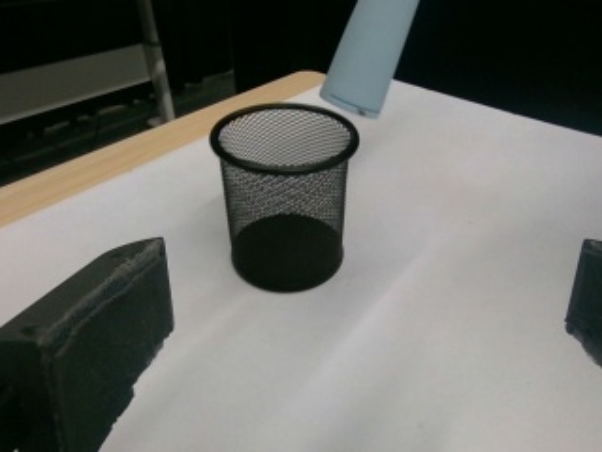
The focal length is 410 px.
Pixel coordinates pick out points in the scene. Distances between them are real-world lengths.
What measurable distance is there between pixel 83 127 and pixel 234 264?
1.948 metres

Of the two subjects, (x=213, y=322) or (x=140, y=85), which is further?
(x=140, y=85)

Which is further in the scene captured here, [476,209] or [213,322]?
[476,209]

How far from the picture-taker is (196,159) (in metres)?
0.419

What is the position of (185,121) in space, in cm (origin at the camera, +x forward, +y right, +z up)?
(53.2, -14.7, 13.4)

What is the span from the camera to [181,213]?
34.8cm

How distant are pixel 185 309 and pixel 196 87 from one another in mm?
2303

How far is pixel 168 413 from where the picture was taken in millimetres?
216

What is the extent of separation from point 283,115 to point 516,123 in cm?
36.2

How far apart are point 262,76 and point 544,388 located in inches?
60.30

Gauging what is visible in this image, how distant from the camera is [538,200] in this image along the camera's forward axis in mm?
369

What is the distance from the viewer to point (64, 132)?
188.8 cm

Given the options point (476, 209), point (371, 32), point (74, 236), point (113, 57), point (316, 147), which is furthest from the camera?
point (113, 57)

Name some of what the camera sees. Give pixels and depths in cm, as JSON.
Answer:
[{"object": "cup", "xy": [286, 198], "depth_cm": 23.2}]

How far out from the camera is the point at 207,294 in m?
0.279

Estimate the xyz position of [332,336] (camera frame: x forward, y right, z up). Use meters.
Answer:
(0.252, 0.020, -0.068)

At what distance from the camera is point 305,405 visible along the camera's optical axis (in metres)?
0.217

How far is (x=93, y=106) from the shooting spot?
1.992m
